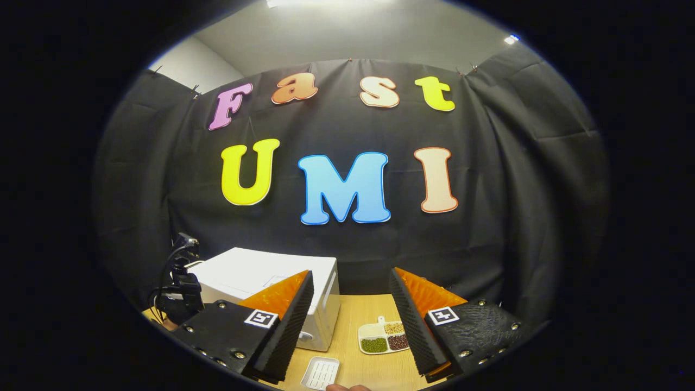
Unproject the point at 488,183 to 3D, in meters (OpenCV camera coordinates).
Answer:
(0.633, -0.081, 0.597)

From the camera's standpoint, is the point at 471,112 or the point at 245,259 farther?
the point at 471,112

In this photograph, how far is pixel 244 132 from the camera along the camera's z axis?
64.0 centimetres

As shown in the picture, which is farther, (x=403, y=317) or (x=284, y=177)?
(x=284, y=177)

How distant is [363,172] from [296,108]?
43.9cm

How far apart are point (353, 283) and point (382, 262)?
162 millimetres

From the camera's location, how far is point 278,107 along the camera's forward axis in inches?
25.19

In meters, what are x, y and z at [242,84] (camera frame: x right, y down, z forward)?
(-0.610, -0.745, 0.633)

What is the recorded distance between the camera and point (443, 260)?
2.069ft

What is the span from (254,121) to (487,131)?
3.660 ft

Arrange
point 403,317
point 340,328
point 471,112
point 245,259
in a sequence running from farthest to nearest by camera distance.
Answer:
point 471,112
point 245,259
point 340,328
point 403,317

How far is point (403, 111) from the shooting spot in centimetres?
64.0

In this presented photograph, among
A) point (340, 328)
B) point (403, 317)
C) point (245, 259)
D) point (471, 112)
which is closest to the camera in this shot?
point (403, 317)

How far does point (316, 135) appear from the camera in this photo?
0.644 metres

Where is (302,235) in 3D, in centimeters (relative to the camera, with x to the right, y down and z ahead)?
(-18.3, 16.2, 65.4)

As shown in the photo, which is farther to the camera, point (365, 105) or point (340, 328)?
point (365, 105)

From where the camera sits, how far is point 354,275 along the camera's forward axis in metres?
0.650

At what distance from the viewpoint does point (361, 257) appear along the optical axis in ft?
2.130

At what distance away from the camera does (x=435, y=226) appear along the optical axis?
0.636 m

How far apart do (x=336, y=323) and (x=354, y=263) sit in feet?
0.941

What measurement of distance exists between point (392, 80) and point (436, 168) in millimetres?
531

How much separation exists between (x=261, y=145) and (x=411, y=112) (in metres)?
0.663

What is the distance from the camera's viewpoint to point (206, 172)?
63.0 cm
